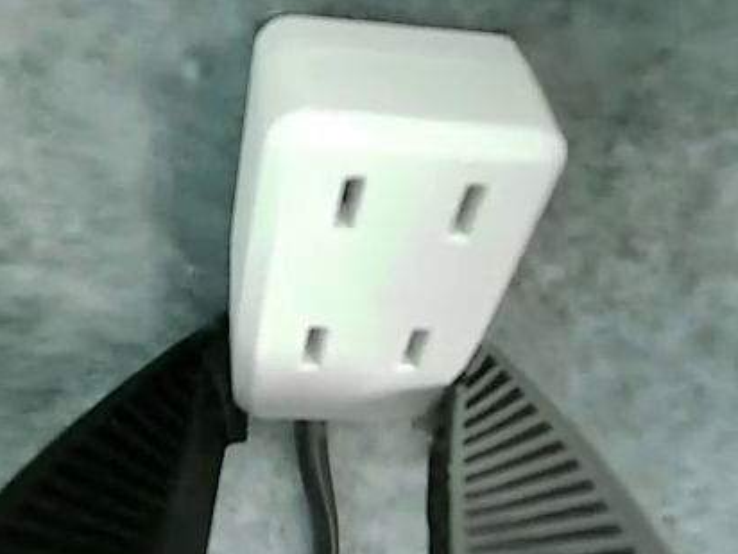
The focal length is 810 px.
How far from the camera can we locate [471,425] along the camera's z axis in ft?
0.329

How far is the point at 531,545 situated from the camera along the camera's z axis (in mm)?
88

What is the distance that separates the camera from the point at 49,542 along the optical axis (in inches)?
3.32

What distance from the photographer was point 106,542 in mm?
88

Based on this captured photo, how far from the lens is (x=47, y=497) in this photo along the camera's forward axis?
88 millimetres

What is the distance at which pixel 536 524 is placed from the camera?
89mm
